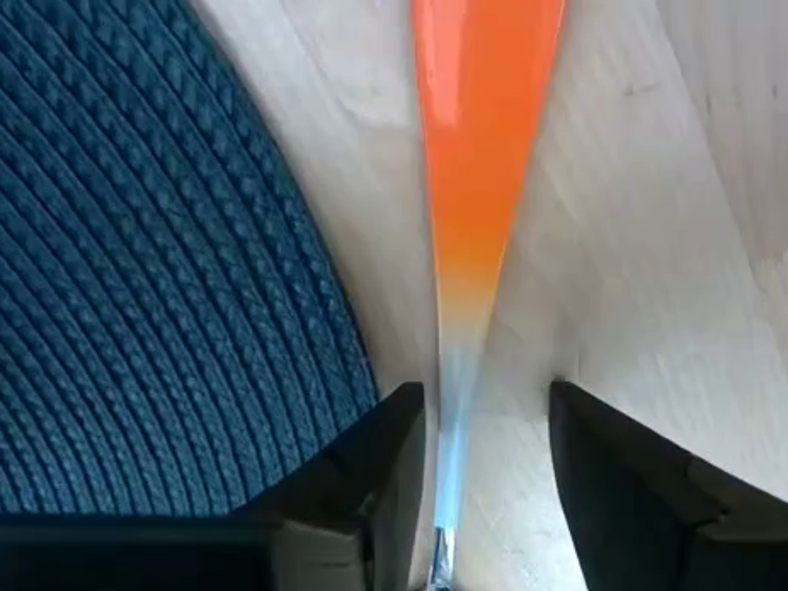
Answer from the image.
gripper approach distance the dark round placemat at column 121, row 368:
1.0 centimetres
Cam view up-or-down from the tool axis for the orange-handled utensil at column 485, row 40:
Up
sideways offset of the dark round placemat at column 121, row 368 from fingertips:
Left by 7.5 centimetres
